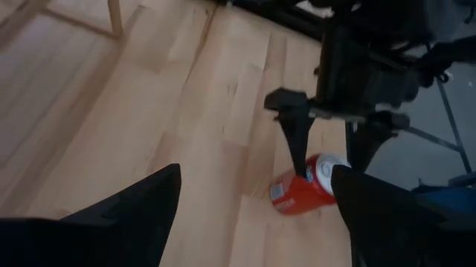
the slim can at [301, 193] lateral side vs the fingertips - Right
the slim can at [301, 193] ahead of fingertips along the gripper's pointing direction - 165 mm
